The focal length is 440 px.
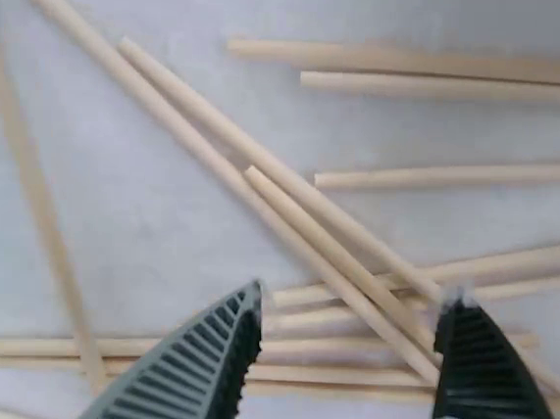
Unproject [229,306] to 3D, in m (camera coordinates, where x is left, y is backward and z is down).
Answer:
(0.014, -0.121, 0.027)

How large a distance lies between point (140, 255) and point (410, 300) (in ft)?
0.27

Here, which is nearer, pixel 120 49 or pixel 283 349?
pixel 120 49

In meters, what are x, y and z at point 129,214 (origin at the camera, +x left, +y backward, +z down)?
(0.043, -0.128, 0.002)

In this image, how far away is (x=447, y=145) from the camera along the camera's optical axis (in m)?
0.12

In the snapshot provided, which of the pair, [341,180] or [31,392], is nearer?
[341,180]

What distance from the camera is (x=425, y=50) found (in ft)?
0.36

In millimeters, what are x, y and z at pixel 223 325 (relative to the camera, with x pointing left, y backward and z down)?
(14, -113, 29)

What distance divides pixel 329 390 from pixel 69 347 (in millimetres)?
89

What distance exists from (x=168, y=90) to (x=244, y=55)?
0.02 m

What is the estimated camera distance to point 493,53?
11.0cm

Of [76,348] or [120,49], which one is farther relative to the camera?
[76,348]

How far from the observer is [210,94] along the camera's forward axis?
0.376 ft

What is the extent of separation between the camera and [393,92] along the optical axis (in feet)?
0.37

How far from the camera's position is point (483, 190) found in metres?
0.13

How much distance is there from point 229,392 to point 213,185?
0.05 metres

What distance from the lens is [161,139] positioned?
0.390ft

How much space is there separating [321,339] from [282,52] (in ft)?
0.30

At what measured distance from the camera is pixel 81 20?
0.11 m

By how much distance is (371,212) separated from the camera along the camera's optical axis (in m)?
0.13
